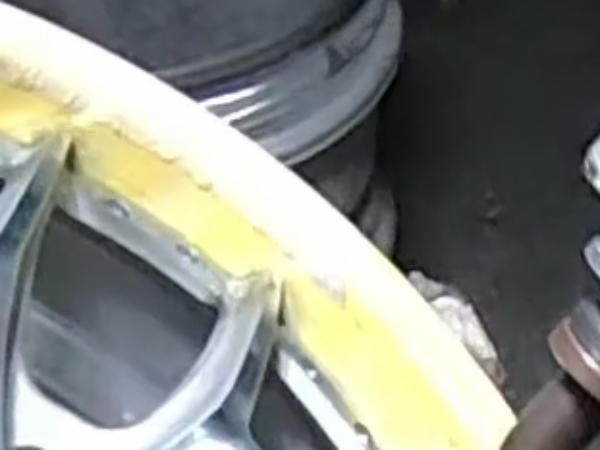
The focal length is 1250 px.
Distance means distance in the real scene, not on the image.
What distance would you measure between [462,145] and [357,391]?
113.9cm

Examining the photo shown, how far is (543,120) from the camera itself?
1.751m

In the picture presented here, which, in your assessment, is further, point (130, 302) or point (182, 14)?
point (182, 14)

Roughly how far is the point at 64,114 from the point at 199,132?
6.2 centimetres

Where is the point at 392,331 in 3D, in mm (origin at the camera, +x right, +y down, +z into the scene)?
(43, 49, 585)

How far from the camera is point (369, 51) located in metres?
0.971

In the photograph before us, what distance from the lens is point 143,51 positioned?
858 mm

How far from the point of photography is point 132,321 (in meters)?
0.630

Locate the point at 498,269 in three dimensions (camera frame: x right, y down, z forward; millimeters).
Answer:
(273, 61, 1728)

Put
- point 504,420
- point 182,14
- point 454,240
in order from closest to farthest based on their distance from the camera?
point 504,420
point 182,14
point 454,240

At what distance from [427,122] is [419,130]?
0.015 m

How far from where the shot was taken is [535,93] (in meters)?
1.742

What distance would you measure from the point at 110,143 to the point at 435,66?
112.0 centimetres

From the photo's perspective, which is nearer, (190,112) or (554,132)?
(190,112)

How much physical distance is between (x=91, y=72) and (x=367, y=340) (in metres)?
0.177

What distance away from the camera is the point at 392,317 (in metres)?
0.588

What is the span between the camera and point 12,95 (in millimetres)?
560

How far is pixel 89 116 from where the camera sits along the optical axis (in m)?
0.574

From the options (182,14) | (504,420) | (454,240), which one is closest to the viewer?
(504,420)

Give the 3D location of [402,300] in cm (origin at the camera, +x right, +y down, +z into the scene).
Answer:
(4.8, 3.5, 59.2)

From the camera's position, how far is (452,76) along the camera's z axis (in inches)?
65.89

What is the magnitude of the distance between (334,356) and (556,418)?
1.010 ft
